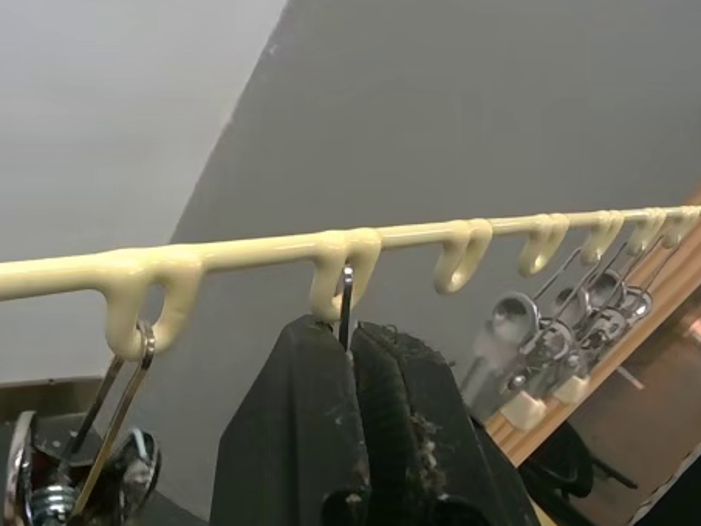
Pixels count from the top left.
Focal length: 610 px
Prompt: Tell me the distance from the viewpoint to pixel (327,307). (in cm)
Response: 10.2

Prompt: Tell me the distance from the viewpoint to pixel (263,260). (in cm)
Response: 9.7

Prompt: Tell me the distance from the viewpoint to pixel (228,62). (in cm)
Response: 83.8

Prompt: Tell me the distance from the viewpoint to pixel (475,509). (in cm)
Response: 6.4

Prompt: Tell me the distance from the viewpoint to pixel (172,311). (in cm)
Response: 9.1

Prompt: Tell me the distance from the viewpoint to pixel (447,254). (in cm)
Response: 13.7

